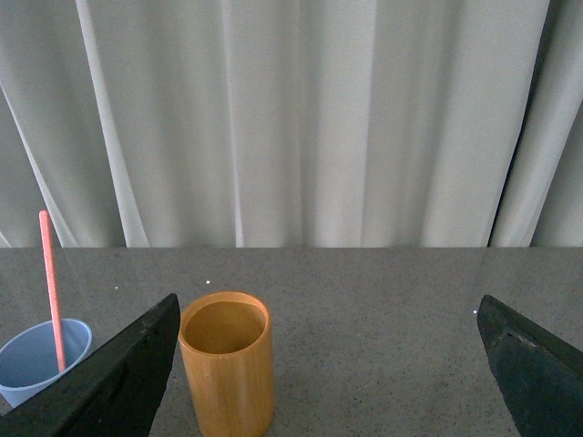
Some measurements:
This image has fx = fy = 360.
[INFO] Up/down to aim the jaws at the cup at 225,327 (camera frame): down
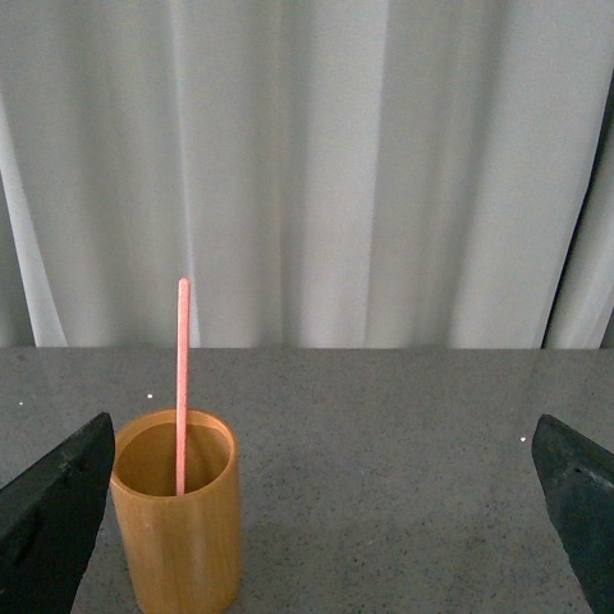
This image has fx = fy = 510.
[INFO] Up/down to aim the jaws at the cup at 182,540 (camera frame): down
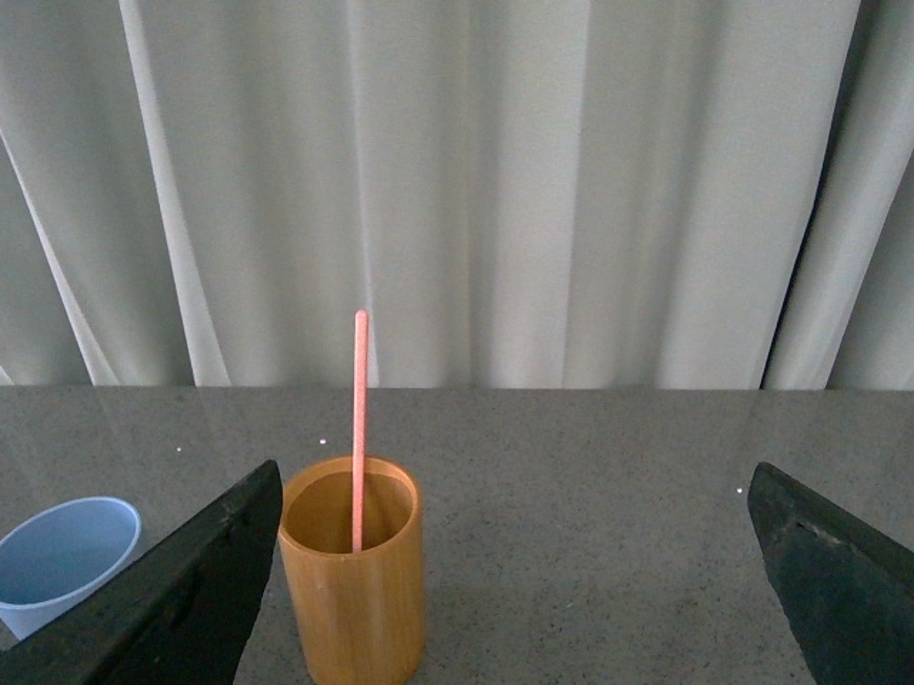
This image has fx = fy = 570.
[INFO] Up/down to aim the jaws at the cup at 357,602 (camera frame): down
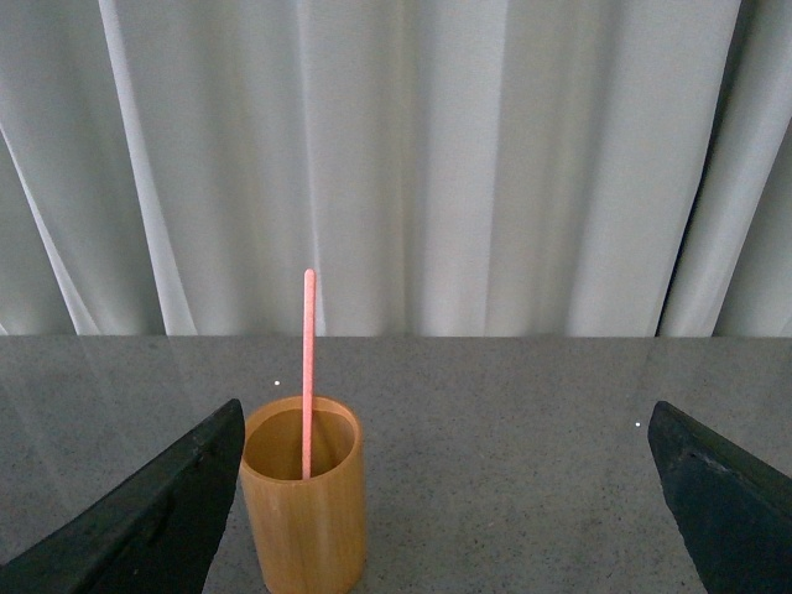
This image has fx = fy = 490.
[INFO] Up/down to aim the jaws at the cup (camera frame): down
